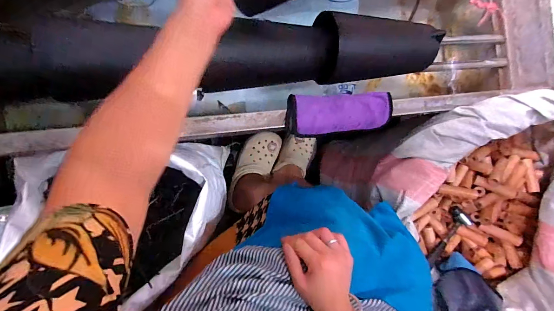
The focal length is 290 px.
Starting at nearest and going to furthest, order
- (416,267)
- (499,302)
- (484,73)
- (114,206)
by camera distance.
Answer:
(114,206)
(416,267)
(499,302)
(484,73)

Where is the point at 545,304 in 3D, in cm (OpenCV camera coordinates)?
(48.0, 26.6, 51.4)

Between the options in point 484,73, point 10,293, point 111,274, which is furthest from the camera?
point 484,73

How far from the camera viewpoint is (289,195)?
617 mm

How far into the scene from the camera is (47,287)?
0.576ft

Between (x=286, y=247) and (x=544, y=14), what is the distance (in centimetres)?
74.2

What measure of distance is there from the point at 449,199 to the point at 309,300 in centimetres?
45.6

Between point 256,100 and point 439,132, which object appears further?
point 256,100

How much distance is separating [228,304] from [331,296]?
142 millimetres

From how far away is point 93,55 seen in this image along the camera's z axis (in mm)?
752

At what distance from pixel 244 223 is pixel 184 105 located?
1.330 ft

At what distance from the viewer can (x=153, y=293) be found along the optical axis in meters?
0.527

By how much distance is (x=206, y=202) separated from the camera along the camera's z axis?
54.0 cm

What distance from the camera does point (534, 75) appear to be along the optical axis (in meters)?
0.660

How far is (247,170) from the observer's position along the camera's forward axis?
83.9 centimetres

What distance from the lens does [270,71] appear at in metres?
0.513

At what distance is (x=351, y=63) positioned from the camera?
1.789 feet

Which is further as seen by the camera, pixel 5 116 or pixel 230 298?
pixel 5 116

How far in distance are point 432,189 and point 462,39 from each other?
48.9 cm

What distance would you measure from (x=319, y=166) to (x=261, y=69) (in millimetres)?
467

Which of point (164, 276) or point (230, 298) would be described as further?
point (164, 276)

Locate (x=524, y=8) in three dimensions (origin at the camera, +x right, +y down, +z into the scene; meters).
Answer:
(0.567, -0.337, 0.662)

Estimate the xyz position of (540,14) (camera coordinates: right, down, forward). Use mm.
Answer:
(576, -309, 631)
